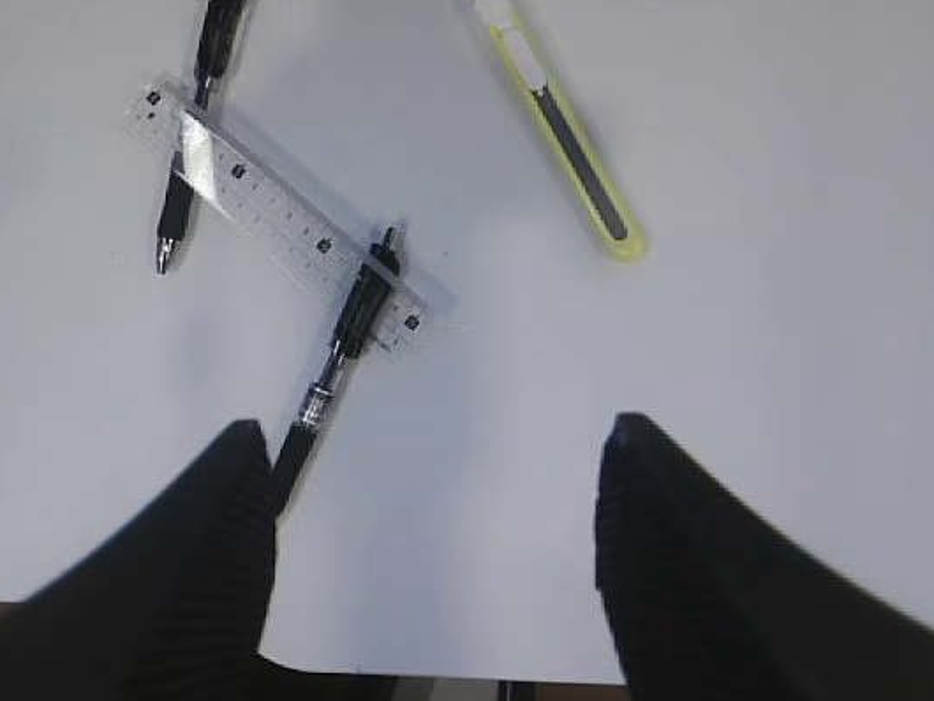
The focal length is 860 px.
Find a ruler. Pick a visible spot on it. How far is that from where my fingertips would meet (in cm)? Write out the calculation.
Where the fingertips would meet: at (427, 442), depth ≈ 12.1 cm
Ruler: at (224, 166), depth ≈ 37.3 cm
Forward = object depth - fingertip depth = 37.3 - 12.1 = 25.2 cm
Right of the fingertips ≈ -9.0 cm
Down from the fingertips ≈ -6.6 cm
Distance = √(forward² + right² + down²) = √(25.2² + (-9.0)² + (-6.6)²) = 27.6 cm
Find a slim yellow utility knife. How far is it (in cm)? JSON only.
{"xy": [541, 90], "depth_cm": 35.8}
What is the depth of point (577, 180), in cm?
35.9
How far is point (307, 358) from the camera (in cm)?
37.5
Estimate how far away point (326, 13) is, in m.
0.381
